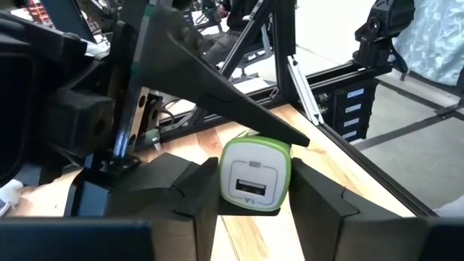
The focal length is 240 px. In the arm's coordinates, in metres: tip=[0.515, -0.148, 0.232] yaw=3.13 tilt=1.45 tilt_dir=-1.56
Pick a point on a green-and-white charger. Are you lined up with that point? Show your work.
Green-and-white charger: pixel (255, 167)
Going straight down, the gripper lands at: (255, 173)
Offset right in the image ~ 0.001 m
Offset up in the image ~ -0.014 m, after correcting for the viewing angle (in raw pixels, the point is above the landing spot)
Image right, in the arm's axes = (cos(yaw), sin(yaw)) = (cos(3.13), sin(3.13)) = (-1.000, 0.012)
Image up, in the arm's axes = (-sin(yaw), cos(yaw)) = (-0.012, -1.000)
Move = offset right * image right + offset up * image up = 0.001 * (-1.000, 0.012) + (-0.014) * (-0.012, -1.000) = (-0.001, 0.014) m
Target = tip + move = (0.515, -0.148) + (-0.001, 0.014) = (0.514, -0.134) m
Distance to move = sqrt((-0.001)**2 + 0.014**2) = 0.014 m
Lined up (within 0.02 m)? 0.014 < 0.02, so yes
